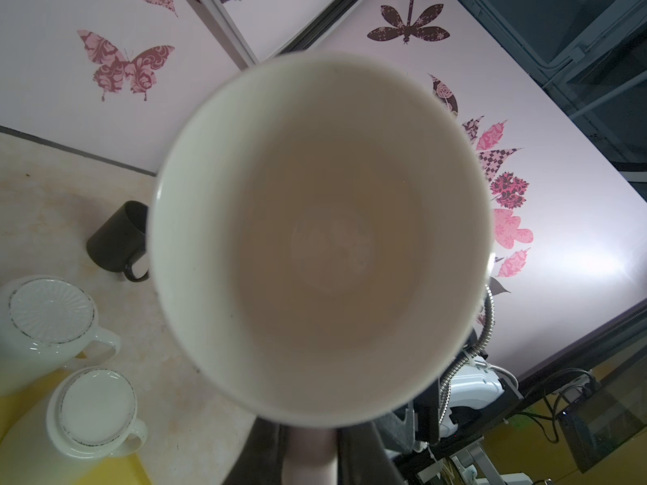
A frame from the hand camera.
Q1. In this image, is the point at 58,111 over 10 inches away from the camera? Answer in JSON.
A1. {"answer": true}

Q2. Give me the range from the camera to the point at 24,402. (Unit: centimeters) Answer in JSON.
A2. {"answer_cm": 28.0}

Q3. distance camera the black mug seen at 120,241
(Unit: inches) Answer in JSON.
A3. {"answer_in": 17.3}

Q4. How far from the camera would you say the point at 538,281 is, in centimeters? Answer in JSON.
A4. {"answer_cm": 69.7}

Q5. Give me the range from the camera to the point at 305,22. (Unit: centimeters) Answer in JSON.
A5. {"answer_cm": 74.2}

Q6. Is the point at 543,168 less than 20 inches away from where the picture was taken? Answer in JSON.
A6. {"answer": false}

